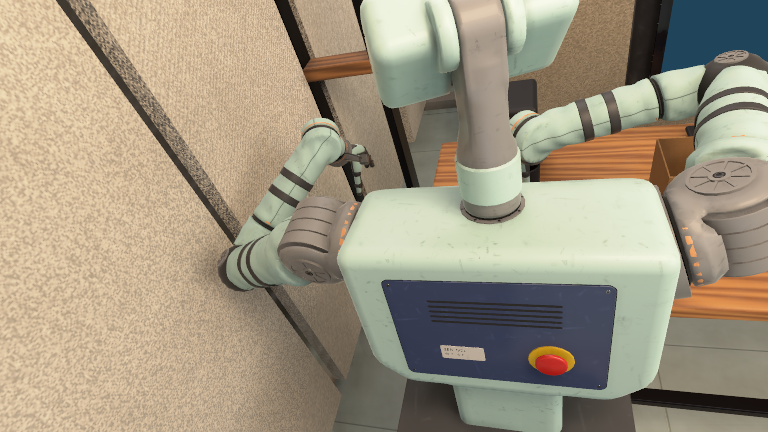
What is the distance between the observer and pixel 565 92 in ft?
6.617

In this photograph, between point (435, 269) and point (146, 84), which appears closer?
point (435, 269)

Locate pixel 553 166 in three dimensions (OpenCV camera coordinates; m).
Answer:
(0.464, -0.135, 1.224)

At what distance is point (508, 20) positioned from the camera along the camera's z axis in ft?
1.153

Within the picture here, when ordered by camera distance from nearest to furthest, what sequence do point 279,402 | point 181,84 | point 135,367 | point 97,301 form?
point 97,301 → point 135,367 → point 181,84 → point 279,402

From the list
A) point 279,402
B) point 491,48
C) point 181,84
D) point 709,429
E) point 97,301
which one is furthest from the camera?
point 709,429

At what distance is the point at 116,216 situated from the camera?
27.22 inches

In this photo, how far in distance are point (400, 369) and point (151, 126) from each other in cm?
74.7

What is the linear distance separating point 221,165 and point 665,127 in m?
1.150

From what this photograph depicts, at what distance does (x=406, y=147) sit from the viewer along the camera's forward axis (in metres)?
1.409

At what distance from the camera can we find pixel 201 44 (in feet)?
2.869

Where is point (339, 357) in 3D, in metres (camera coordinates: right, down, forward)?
(-0.142, 0.451, 1.428)

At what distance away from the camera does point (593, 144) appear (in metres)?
1.246

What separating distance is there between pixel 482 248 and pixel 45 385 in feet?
1.945

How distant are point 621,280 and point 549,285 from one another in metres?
0.061

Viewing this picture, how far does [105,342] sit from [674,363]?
1.633 m

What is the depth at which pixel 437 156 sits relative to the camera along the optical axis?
8.579ft

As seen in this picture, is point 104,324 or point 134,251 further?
point 134,251

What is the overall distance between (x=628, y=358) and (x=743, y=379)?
1.339 meters

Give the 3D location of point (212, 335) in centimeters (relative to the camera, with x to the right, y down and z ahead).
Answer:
(-33.9, 23.6, 88.5)

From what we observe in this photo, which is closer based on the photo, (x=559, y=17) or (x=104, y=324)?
(x=559, y=17)

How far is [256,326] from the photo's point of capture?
1020 mm

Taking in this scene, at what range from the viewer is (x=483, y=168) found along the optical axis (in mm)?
427
